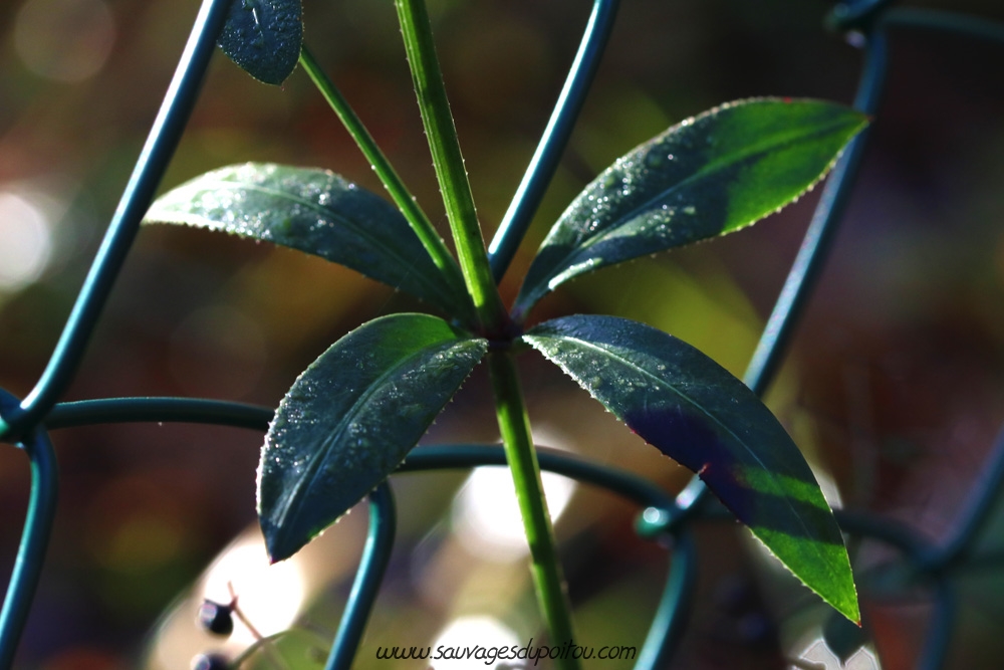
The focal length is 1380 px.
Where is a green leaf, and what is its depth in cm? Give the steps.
Location: (692, 186)
Edge pixels: (517, 297), (851, 110)
Size in the image = sqrt((851 - 517)^2 + (297 - 110)^2) = 383 px
Real size ≈ 3.8 cm
Depth = focal length * real size / size in the image = 1380 * 3.8 / 383 = 13.7 cm
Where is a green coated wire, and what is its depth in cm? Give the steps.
Location: (810, 242)
Edge pixels: (698, 503), (883, 33)
Size in the image = sqrt((883 - 698)^2 + (503 - 33)^2) = 505 px
Real size ≈ 6.5 cm
Depth = focal length * real size / size in the image = 1380 * 6.5 / 505 = 17.8 cm
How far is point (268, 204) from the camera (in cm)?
13.3
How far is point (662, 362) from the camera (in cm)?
12.1
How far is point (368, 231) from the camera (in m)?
0.132
